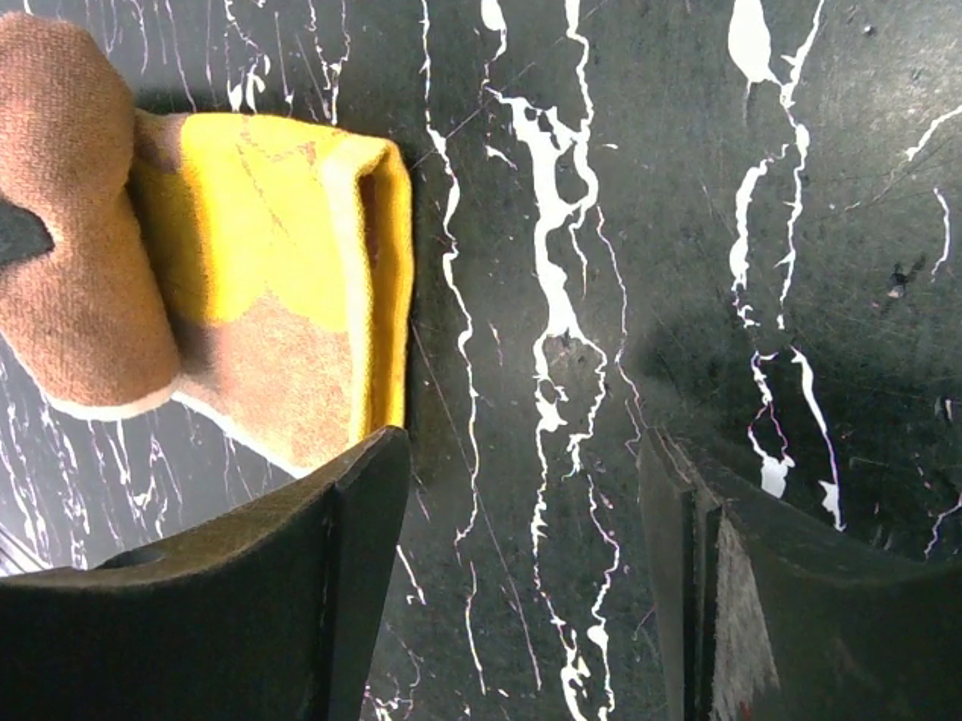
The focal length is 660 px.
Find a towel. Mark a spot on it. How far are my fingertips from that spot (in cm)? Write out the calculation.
Where the fingertips would meet: at (522, 439), depth ≈ 14.9 cm
Towel: at (216, 295), depth ≈ 25.9 cm
Forward = object depth − fingertip depth = 25.9 − 14.9 = 11.0 cm
Right of the fingertips ≈ -12.7 cm
Down from the fingertips ≈ -4.4 cm
Total distance = √(forward² + right² + down²) = √(11.0² + (-12.7)² + (-4.4)²) = 17.4 cm
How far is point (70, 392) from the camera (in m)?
0.240
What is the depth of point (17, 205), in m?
0.206
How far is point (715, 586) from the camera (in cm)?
8.5
